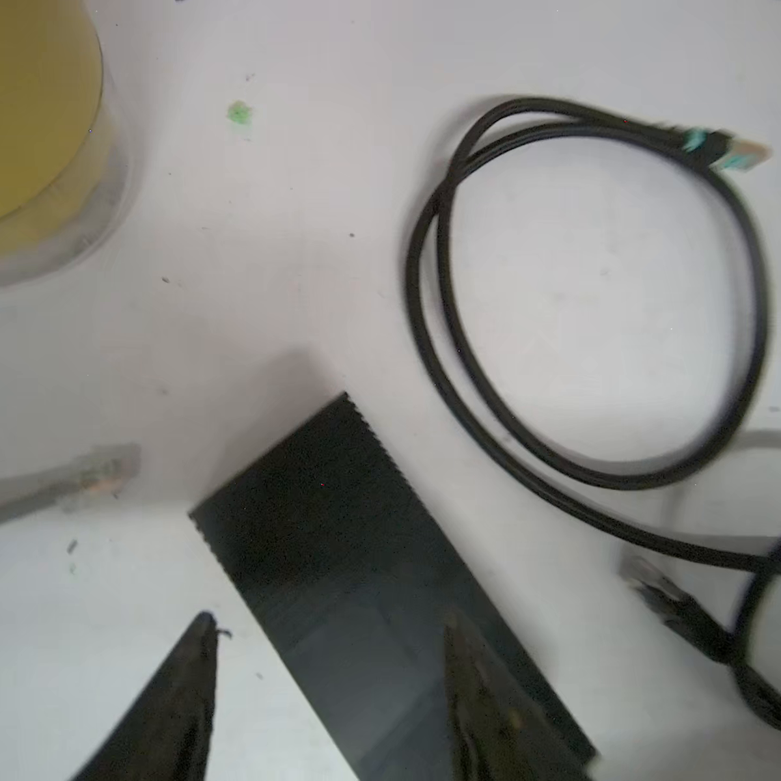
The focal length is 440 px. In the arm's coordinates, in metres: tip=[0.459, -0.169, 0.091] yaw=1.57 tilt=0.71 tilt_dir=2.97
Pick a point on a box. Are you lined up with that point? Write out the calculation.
Box: pixel (340, 541)
Going straight down, the gripper lands at: (298, 587)
Error right in the image ~ 0.014 m
Error up in the image ~ 0.013 m
Image right, in the arm's axes = (cos(yaw), sin(yaw)) = (cos(1.57), sin(1.57)) = (0.001, 1.000)
Image up, in the arm's axes = (-sin(yaw), cos(yaw)) = (-1.000, 0.001)
Move = error right * image right + error up * image up = 0.014 * (0.001, 1.000) + 0.013 * (-1.000, 0.001) = (-0.013, 0.014) m
New position = tip + move = (0.459, -0.169) + (-0.013, 0.014) = (0.446, -0.155) m
Distance to move = sqrt((-0.013)**2 + 0.014**2) = 0.019 m
Lined up (within 0.02 m)? 0.019 < 0.02, so yes
